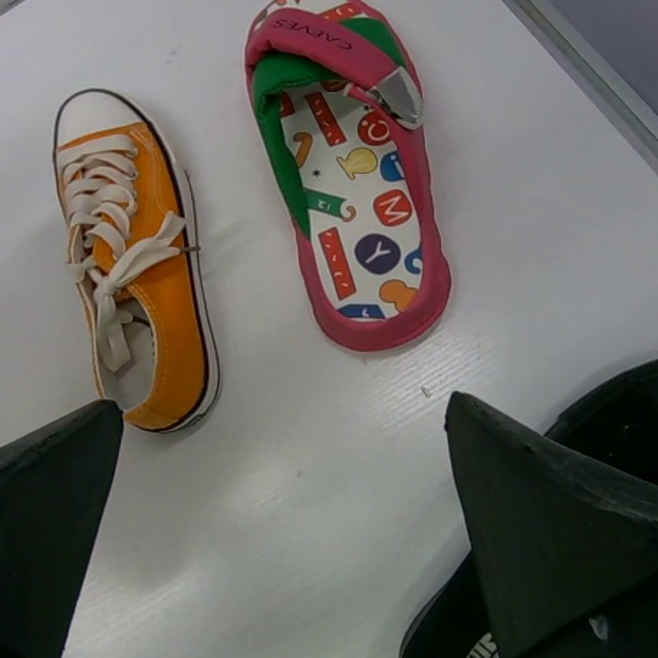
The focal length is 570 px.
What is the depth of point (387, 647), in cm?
31.5
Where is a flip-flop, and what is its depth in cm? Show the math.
Pixel: (332, 75)
Edge pixels: (279, 187), (424, 145)
Apparent size = sqrt((424 - 279)**2 + (187 - 145)**2) = 151 px
Actual size ~ 8.9 cm
Depth = focal length * actual size / apparent size = 570 * 8.9 / 151 = 33.6 cm
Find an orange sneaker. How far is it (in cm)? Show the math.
Pixel: (121, 183)
Edge pixels: (72, 269), (196, 250)
Apparent size = sqrt((196 - 72)**2 + (269 - 250)**2) = 125 px
Actual size ~ 7.3 cm
Depth = focal length * actual size / apparent size = 570 * 7.3 / 125 = 33.3 cm
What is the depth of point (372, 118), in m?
0.36
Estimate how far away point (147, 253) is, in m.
0.33
